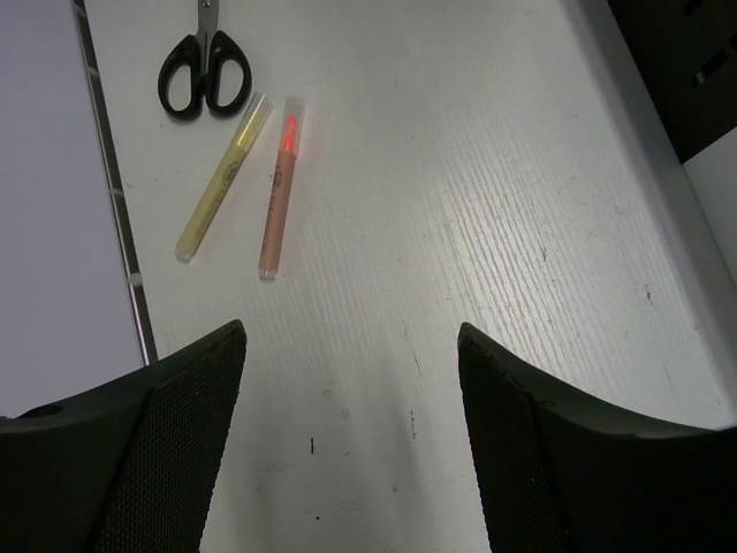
1. How far from the spot at x=656, y=313 is the spot at x=256, y=203, in millimeters? Answer in JSON.
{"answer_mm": 250}
2. How far from the spot at x=651, y=318 is the spot at x=283, y=130, in millimeters? Answer in JSON.
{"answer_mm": 249}
3. How far from the spot at x=20, y=174 is the spot at x=279, y=118, in millimeters? Answer in JSON.
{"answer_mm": 190}
4. Please report the distance between the lens and the spot at x=20, y=174. Measure in millimeters. Answer in JSON.
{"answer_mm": 314}
5. Would you say the spot at x=651, y=318 or the spot at x=247, y=121 is farther from the camera? Answer in JSON.
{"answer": "spot at x=247, y=121"}
6. Find the distance between the spot at x=256, y=203 and the camera. Measure in millimeters. Answer in JSON.
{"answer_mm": 292}
